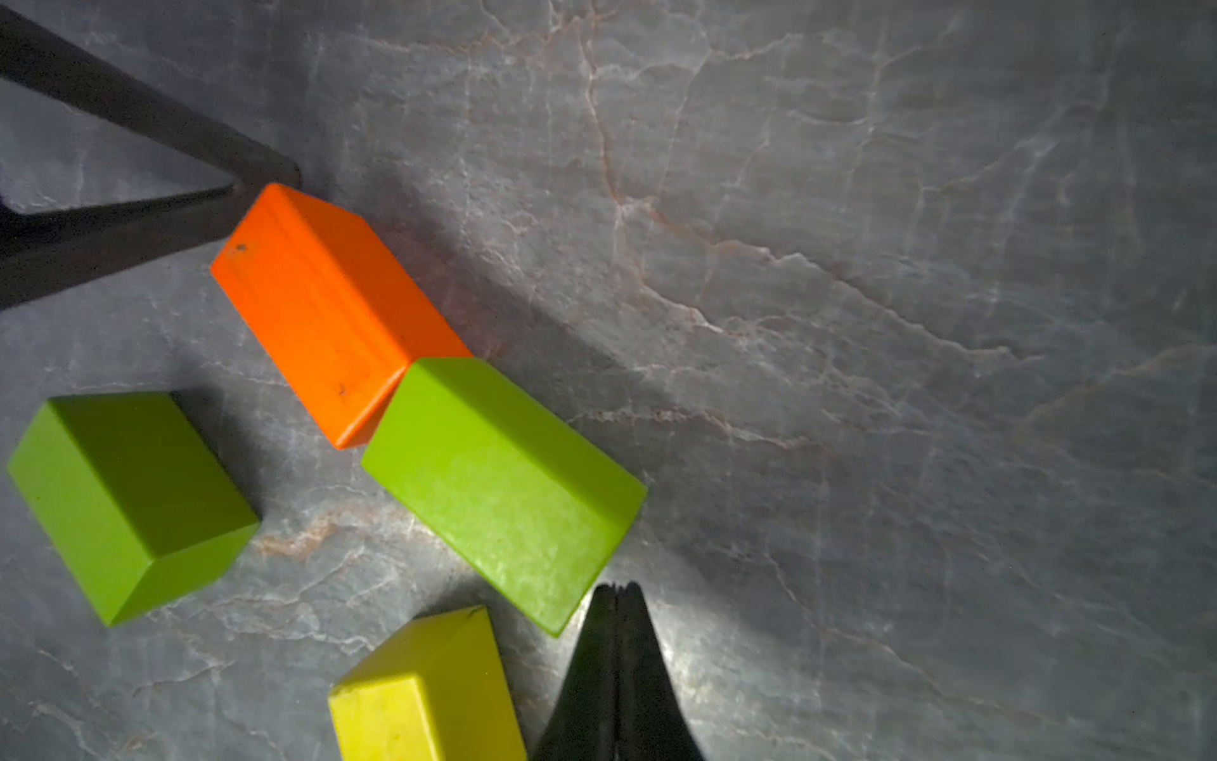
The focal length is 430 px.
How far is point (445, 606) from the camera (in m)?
0.13
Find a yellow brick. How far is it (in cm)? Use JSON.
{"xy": [420, 704], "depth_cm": 10.0}
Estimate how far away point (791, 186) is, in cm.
10.9
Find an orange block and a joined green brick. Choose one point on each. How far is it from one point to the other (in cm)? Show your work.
Orange block: at (331, 305), depth ≈ 10.2 cm
Joined green brick: at (501, 477), depth ≈ 8.8 cm
Gap in the image plane ≈ 5.7 cm
Depth gap = 10.2 − 8.8 = 1.4 cm
Total distance = √(gap in the image plane² + depth gap²) = √(5.7² + 1.4²) = 5.9 cm
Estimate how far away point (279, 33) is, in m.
0.14
